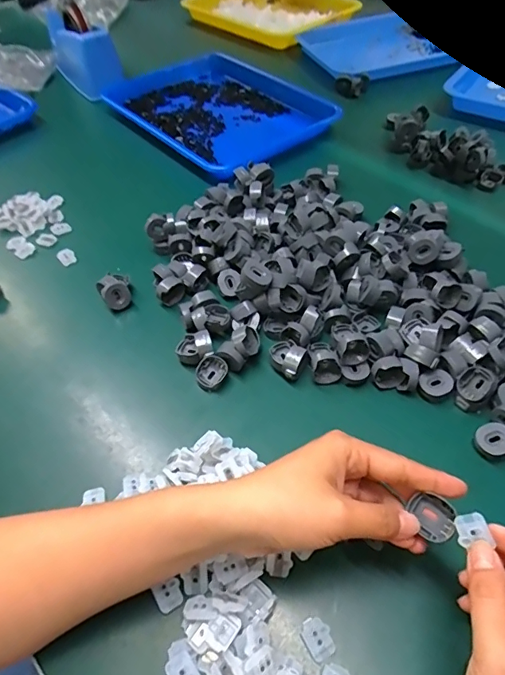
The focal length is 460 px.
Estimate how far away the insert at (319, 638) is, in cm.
28.9
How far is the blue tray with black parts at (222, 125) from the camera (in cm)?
72.0
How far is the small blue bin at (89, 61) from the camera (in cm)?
78.4
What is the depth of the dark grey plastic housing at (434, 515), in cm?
27.7
